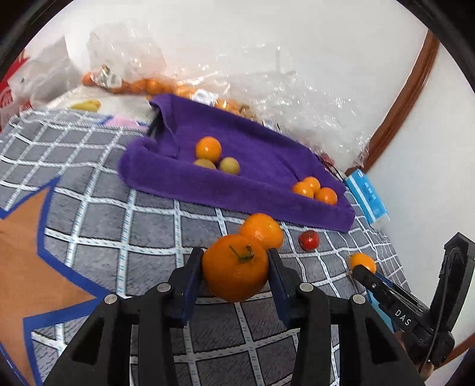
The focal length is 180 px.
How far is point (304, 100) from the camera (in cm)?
35.2
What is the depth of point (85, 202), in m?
0.111
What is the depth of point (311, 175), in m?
0.350
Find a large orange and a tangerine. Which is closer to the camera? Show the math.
Large orange: at (234, 264), depth ≈ 9.3 cm
Tangerine: at (208, 146), depth ≈ 19.8 cm
Depths: 9.3 < 19.8
Answer: large orange
